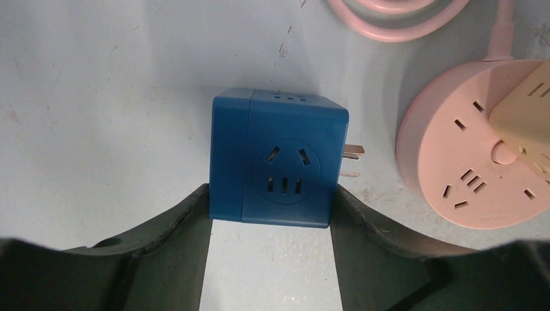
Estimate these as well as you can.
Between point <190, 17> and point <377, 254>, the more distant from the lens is point <190, 17>.
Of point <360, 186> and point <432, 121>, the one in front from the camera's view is point <432, 121>.
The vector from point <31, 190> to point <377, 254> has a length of 227 millimeters.
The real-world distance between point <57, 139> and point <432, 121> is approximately 229 millimeters.
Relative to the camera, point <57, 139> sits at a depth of 179 millimeters.
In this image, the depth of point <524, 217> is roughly 170 millimeters.
